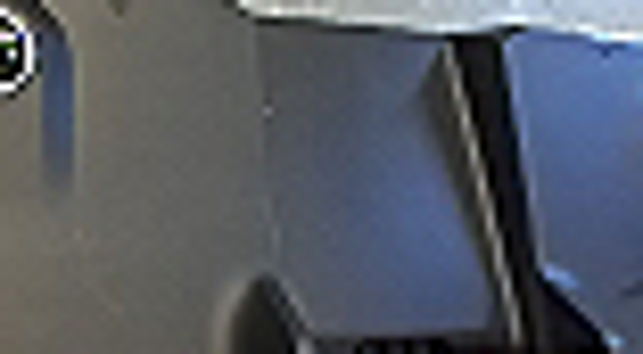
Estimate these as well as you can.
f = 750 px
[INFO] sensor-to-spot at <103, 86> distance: 447 mm
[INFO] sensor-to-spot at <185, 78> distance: 471 mm
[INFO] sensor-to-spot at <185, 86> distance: 470 mm
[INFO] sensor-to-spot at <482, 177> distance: 583 mm
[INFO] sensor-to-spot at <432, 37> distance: 622 mm
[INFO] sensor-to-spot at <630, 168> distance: 604 mm
